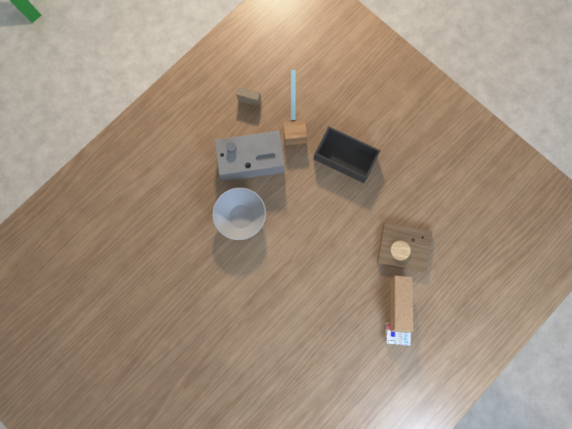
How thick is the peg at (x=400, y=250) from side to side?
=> About 4.6 centimetres.
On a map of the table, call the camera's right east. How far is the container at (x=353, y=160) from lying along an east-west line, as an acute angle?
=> About 27 deg.
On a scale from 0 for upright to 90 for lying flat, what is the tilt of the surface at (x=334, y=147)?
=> About 90 deg.
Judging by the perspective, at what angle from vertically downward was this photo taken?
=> About 10 deg.
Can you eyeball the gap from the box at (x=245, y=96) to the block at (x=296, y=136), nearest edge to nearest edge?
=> About 8.8 centimetres.
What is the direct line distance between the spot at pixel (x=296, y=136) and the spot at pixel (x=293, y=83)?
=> About 16.4 centimetres.
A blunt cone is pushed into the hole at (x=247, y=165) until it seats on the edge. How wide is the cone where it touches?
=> About 1.5 centimetres.
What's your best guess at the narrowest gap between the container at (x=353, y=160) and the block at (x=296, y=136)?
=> About 3.4 centimetres.
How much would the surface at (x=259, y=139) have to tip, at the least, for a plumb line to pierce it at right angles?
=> About 0 deg.
